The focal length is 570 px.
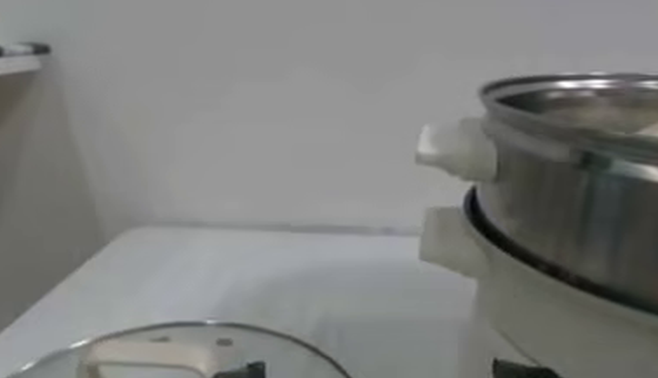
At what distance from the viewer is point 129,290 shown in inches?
22.60

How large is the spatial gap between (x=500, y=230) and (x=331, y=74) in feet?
1.31

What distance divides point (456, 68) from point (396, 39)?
0.08m

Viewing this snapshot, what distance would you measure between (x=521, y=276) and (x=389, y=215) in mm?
424

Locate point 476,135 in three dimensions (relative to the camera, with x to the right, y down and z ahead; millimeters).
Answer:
(84, -30, 326)

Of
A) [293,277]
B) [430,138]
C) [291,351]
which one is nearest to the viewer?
[430,138]

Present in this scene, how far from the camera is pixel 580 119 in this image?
16.37 inches

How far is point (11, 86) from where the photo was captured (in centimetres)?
71.4

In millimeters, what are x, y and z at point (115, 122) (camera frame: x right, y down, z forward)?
(-259, -79, 715)

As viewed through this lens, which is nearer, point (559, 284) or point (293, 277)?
point (559, 284)

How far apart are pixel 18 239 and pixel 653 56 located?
32.08 inches

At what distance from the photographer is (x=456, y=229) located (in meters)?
0.35

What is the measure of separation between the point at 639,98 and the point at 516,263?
0.710ft

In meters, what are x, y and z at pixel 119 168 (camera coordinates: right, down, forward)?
(-0.263, -0.025, 0.732)

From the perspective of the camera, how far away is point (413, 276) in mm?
600

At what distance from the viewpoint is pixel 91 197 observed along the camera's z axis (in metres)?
0.75

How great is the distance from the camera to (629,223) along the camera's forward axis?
0.764 feet

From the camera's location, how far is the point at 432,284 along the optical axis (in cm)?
58.2

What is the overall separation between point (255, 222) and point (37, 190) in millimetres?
286

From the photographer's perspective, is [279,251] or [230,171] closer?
[279,251]

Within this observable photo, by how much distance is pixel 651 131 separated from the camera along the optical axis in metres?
0.39

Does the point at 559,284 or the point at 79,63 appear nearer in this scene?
the point at 559,284

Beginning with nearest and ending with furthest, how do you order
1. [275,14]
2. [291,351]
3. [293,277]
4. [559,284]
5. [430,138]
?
[559,284] < [430,138] < [291,351] < [293,277] < [275,14]
